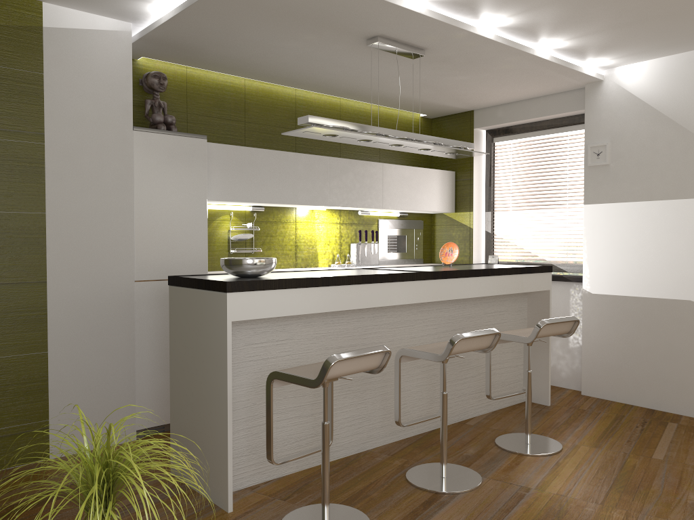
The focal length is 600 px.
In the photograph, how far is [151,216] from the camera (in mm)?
4039

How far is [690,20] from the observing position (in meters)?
3.88

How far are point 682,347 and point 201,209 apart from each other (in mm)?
3744

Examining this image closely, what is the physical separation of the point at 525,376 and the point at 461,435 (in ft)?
1.98

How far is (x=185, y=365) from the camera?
128 inches

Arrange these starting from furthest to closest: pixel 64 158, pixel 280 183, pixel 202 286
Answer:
pixel 280 183 > pixel 64 158 > pixel 202 286

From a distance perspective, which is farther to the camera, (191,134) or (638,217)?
(638,217)

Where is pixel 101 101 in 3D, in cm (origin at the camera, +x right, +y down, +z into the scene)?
(-155, -101, 381)

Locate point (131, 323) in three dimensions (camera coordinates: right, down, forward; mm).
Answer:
(-1423, 418, 3962)

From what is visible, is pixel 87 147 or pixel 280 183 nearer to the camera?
pixel 87 147

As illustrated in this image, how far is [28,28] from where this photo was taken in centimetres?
352

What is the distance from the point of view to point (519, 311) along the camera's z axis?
193 inches

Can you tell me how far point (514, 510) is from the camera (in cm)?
297

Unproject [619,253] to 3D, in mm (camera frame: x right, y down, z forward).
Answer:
(2236, -53, 4926)

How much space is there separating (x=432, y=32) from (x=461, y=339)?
2029mm

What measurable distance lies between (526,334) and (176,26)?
115 inches

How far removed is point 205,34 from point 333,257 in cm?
244

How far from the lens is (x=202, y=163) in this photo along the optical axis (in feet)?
14.0

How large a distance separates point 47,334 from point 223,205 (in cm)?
174

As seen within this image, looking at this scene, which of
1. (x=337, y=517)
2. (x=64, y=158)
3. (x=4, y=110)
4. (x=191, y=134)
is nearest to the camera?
(x=337, y=517)

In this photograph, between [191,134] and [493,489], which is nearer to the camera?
[493,489]

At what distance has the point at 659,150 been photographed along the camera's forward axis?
4678 millimetres

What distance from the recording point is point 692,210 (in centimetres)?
450
